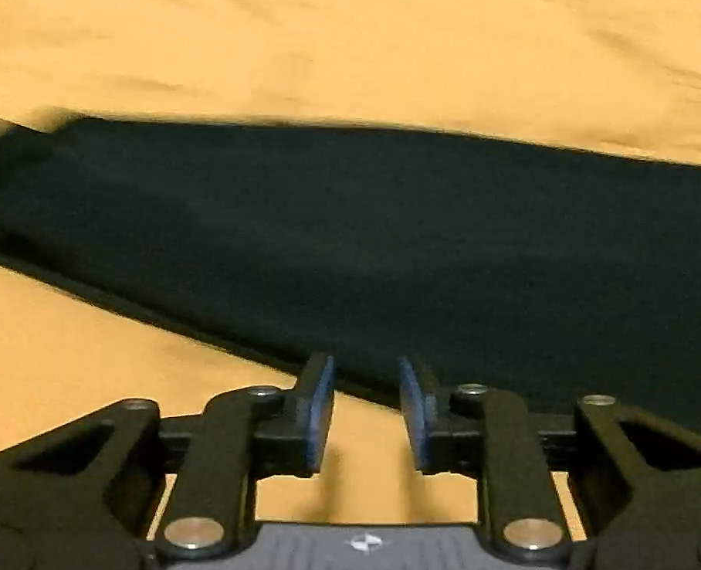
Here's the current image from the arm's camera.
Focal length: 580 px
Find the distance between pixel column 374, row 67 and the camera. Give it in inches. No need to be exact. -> Around 17 in.
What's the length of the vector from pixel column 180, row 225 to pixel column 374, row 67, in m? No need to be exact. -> Close to 0.22 m.
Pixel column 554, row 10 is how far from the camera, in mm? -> About 511 mm from the camera.
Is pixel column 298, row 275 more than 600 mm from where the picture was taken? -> No
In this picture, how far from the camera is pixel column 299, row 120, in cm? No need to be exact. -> Somewhere near 39 cm.
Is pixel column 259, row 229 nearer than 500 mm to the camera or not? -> Yes
